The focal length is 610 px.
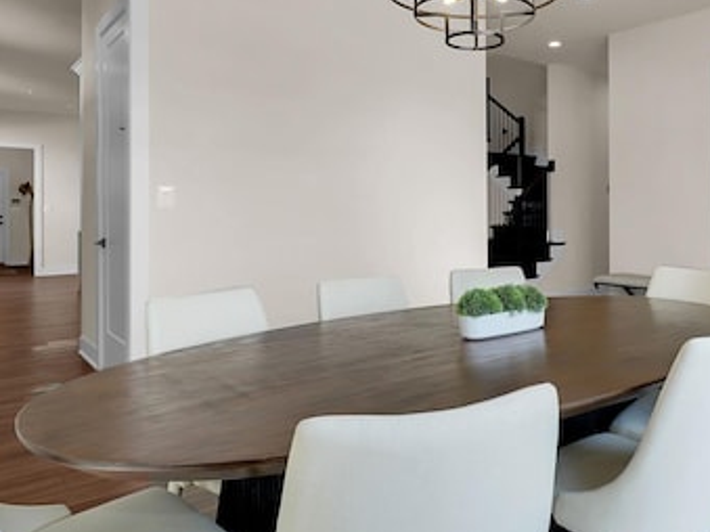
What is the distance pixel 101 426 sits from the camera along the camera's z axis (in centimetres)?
133

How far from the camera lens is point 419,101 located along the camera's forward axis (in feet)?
13.9

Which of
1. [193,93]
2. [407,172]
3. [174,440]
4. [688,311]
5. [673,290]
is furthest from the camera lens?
[407,172]

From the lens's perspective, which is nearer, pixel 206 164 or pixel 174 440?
pixel 174 440

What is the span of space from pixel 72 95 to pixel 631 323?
9522 millimetres

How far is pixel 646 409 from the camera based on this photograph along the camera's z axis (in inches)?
76.9

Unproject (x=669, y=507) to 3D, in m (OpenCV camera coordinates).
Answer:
(0.68, 0.52, 1.27)

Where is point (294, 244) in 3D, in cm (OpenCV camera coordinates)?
(-34, -15, 383)

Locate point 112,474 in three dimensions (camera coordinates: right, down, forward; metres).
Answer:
(-0.38, 0.34, 1.15)

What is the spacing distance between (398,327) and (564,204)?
5.58 m

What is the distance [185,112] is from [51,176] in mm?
8935

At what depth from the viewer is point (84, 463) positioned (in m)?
1.16

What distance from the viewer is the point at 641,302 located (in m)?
2.55

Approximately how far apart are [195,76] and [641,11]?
12.6 feet

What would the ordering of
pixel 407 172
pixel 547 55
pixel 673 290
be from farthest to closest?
pixel 547 55
pixel 407 172
pixel 673 290

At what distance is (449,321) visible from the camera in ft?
7.50

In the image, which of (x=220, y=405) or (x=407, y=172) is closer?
(x=220, y=405)

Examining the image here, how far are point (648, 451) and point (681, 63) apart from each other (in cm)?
497

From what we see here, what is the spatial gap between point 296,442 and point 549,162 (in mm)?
6890

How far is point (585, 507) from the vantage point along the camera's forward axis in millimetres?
1378

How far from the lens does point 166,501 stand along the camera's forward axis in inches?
61.6

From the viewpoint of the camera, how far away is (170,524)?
144 cm

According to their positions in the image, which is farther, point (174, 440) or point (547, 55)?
point (547, 55)
